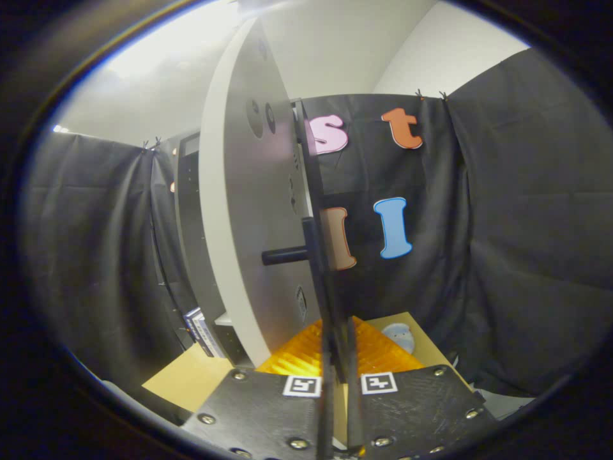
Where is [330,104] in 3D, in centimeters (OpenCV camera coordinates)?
(8.6, -68.9, 82.8)

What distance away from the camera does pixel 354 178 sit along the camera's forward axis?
2.717ft

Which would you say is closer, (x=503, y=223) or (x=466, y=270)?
(x=503, y=223)

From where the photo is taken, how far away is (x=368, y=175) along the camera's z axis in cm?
82.0

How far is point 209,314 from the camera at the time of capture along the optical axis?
19.82 inches

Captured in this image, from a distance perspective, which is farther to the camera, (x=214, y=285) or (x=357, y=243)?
(x=357, y=243)

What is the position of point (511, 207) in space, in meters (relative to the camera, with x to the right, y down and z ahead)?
(0.761, -0.114, 0.502)

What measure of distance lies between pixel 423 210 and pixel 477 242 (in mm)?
314

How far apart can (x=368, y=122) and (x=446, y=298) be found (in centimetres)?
102.7

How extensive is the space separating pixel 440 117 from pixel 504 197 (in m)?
0.570

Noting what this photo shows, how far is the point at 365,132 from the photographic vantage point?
2.662 feet

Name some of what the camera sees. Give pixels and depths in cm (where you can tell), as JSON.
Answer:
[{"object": "tan table", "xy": [181, 377]}, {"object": "short black peg", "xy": [284, 255]}, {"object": "label", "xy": [202, 332], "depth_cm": 65.5}, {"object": "pale cabinet door", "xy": [241, 211]}]

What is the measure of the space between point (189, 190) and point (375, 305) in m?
0.887

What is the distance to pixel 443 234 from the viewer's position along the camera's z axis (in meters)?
0.768

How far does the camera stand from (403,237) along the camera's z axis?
819mm

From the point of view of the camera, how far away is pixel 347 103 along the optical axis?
817 mm

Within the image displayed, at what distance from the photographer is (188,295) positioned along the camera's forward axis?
0.954 m
